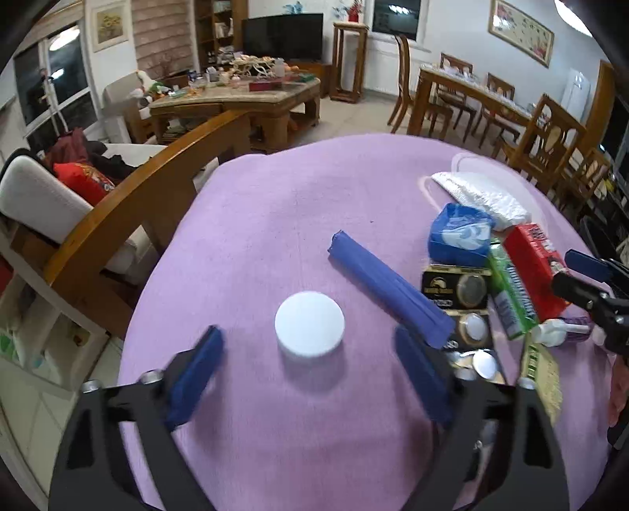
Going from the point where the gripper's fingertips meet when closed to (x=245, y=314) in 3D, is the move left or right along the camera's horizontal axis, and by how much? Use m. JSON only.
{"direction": "left", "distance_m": 0.036}

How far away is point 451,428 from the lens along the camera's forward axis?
0.154 ft

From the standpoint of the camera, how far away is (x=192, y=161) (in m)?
0.617

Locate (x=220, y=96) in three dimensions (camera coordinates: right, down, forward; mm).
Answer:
(-604, -1147, 1301)

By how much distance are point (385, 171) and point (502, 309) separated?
17.2 centimetres

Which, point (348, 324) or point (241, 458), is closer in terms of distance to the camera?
point (241, 458)

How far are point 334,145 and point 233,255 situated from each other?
17.4 centimetres

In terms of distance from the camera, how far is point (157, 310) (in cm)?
12.7

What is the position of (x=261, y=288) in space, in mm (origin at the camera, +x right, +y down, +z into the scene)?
(-29, 15, 147)

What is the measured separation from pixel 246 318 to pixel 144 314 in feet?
0.220

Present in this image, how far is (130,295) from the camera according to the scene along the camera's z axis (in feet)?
2.041

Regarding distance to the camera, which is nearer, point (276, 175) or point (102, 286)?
point (276, 175)

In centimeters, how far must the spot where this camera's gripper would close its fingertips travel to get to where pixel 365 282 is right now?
4.4

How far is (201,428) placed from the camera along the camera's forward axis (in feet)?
0.307

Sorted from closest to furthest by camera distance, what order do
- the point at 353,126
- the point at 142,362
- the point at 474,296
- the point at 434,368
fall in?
1. the point at 434,368
2. the point at 142,362
3. the point at 474,296
4. the point at 353,126

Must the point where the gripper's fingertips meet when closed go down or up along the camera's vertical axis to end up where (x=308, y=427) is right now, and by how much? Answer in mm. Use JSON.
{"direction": "down", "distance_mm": 45}

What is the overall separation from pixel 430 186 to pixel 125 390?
28.2cm

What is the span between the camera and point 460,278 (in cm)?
13.5

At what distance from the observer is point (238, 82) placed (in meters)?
1.405

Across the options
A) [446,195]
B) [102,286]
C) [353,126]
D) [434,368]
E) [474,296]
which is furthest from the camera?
[353,126]

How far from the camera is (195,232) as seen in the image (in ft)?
0.572

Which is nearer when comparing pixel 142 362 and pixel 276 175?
pixel 142 362

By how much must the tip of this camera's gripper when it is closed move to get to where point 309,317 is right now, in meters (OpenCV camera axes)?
(0.001, -0.010, -0.017)

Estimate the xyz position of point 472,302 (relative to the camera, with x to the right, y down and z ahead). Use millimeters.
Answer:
(106, 25, 131)

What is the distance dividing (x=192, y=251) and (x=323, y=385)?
0.411 ft

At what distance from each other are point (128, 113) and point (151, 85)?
690 mm

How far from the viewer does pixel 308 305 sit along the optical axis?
4.61 inches
